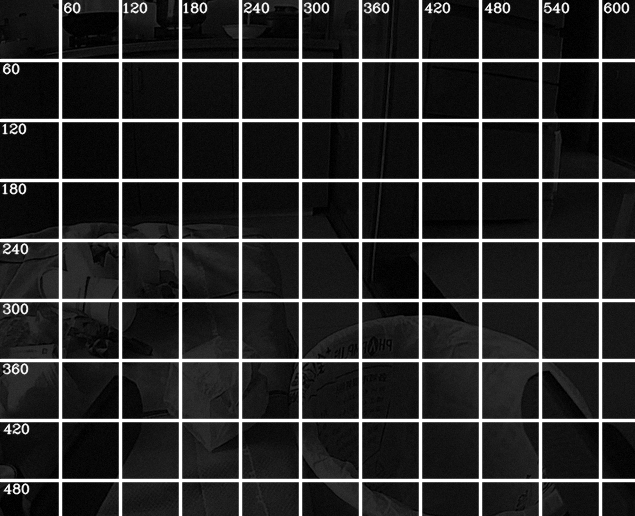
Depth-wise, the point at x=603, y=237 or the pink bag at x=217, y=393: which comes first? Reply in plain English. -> The pink bag at x=217, y=393 sits closer.
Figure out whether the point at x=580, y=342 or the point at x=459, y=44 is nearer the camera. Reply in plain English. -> The nearer one is the point at x=580, y=342.
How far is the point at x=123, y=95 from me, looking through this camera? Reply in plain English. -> 5.5 feet from the camera.
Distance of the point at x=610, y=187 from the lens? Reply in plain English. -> About 9.6 feet.
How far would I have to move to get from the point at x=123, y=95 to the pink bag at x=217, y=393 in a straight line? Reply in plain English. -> Roughly 5.7 feet in a straight line.
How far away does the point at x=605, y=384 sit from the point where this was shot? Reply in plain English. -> Its depth is about 3.5 feet.
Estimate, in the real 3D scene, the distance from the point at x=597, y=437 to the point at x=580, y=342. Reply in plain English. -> 4.7 feet
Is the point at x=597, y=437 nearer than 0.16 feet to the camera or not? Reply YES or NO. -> NO
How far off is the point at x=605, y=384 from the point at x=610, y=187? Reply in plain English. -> ~8.2 feet
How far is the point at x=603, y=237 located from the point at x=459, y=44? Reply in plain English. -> Around 4.2 feet.
